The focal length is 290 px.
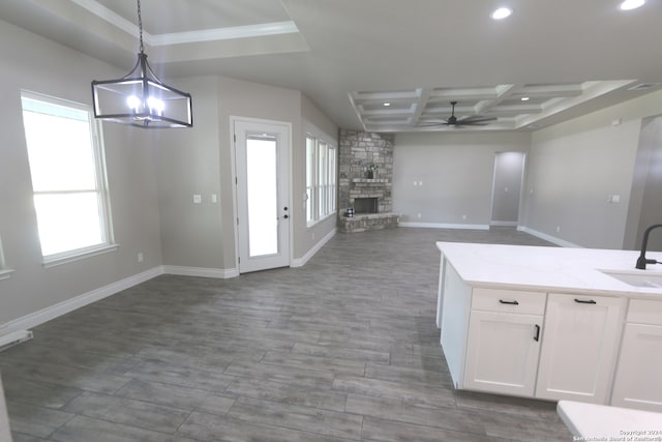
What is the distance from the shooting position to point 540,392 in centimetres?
183

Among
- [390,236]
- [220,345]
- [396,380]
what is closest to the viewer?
[396,380]

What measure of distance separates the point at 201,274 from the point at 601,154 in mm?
7206

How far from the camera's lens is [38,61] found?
279cm

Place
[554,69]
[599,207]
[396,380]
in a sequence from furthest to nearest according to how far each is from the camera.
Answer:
[599,207], [554,69], [396,380]

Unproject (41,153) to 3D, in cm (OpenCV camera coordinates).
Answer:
(-291, -68, 289)

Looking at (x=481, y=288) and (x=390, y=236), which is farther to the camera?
(x=390, y=236)

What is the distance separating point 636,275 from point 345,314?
7.76 feet

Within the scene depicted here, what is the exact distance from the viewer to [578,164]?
584 centimetres

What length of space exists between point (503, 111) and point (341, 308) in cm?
554

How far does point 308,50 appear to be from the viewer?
3021 millimetres

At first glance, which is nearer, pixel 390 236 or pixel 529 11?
pixel 529 11

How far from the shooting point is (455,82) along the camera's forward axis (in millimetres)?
3908

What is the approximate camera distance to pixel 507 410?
6.10ft

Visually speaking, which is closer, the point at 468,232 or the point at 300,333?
the point at 300,333

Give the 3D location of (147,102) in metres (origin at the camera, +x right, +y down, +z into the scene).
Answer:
(-1.18, -0.76, 1.84)

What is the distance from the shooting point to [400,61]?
3252 mm

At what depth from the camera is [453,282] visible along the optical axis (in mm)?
2205

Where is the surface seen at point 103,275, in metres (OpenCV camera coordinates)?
(-2.79, 0.67, 3.52)

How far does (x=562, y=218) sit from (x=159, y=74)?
802 centimetres

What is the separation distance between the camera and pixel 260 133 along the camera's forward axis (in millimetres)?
4215

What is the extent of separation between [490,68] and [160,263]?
5.20 m

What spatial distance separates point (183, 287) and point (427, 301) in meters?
3.18
